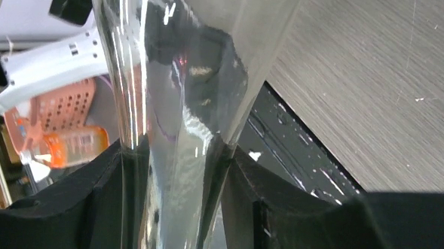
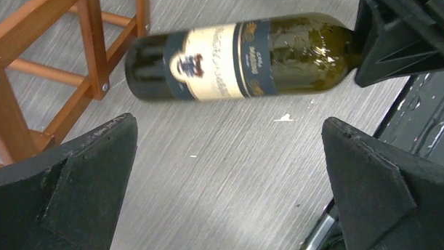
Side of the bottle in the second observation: right.
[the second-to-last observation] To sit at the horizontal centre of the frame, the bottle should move right.
